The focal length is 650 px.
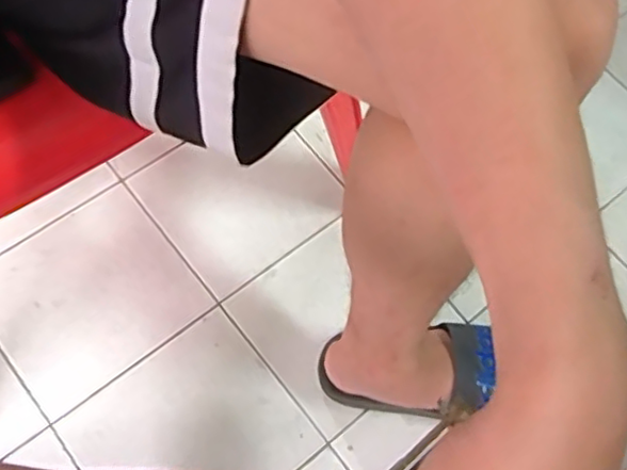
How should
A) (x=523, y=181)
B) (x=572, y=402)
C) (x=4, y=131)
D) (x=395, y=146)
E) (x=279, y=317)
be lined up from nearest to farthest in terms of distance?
(x=572, y=402), (x=523, y=181), (x=395, y=146), (x=4, y=131), (x=279, y=317)

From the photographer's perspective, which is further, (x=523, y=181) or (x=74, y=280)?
(x=74, y=280)

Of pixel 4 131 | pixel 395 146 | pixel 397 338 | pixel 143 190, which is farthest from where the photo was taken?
pixel 143 190

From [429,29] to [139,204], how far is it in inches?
25.93

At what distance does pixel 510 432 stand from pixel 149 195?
69.8 cm

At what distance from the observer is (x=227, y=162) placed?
845 millimetres

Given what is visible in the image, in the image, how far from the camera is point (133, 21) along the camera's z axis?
1.173 ft

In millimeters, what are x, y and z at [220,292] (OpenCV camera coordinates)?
(-99, 65, 774)

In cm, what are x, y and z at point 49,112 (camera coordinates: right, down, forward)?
(-15.0, -7.3, 42.6)

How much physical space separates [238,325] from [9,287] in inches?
9.75

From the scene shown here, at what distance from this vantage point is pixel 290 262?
777mm

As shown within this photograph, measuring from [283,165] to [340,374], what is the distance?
290 mm

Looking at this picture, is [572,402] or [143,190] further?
[143,190]

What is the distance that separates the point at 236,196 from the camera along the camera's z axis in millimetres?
824

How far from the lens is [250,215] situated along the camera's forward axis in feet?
2.659

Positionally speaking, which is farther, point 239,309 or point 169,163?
point 169,163

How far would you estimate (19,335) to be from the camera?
0.771 metres

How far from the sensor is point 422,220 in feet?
1.277

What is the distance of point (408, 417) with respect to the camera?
0.697 meters

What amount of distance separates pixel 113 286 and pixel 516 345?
67.0cm

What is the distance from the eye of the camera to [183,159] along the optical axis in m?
0.850

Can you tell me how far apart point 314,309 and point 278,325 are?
42mm

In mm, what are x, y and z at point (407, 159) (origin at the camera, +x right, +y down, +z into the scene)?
(54, -43, 365)
